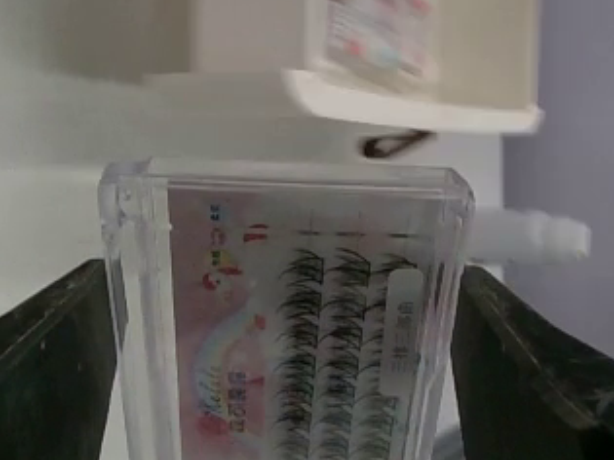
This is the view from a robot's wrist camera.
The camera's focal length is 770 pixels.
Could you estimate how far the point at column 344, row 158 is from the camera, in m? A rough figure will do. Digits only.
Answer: 0.58
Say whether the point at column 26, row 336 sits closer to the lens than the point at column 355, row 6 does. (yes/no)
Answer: yes
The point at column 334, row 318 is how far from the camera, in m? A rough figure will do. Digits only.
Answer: 0.14
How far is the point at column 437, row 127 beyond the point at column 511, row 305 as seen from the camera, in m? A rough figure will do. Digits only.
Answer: 0.27
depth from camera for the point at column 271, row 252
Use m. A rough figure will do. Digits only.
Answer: 0.13
